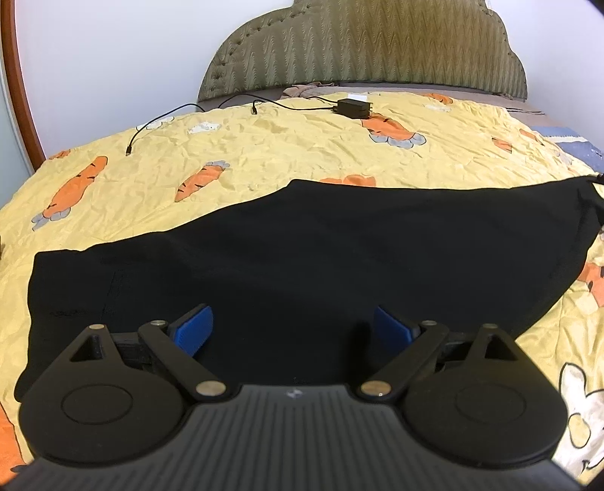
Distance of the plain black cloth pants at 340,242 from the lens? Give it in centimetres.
About 23.1 centimetres.
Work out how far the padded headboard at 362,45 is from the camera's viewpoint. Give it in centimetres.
It's roughly 91.5 centimetres from the lens.
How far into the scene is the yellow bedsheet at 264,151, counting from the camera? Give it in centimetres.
About 40.2 centimetres from the camera.
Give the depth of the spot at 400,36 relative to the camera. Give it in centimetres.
Somewhere near 90.9 centimetres.
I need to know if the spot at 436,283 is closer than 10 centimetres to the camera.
no
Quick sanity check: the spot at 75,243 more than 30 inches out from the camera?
no
